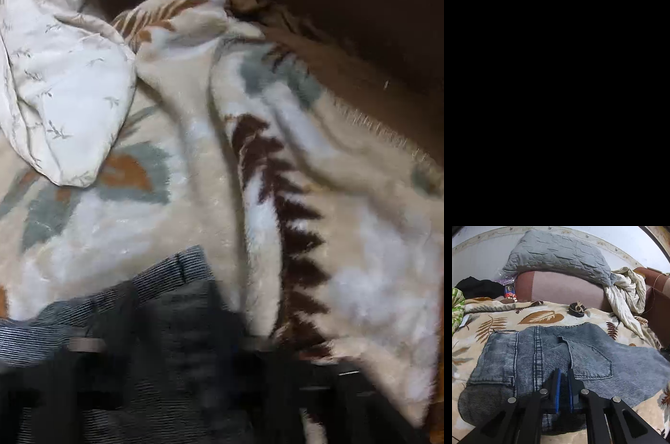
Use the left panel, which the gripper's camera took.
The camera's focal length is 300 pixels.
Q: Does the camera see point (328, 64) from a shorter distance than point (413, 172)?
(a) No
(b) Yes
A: a
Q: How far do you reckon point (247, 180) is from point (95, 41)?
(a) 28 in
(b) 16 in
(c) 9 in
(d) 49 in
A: c
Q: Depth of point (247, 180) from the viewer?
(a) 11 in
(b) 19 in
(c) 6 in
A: c
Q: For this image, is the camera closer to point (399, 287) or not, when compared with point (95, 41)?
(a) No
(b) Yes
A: b
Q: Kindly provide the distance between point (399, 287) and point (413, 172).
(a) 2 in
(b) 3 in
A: b
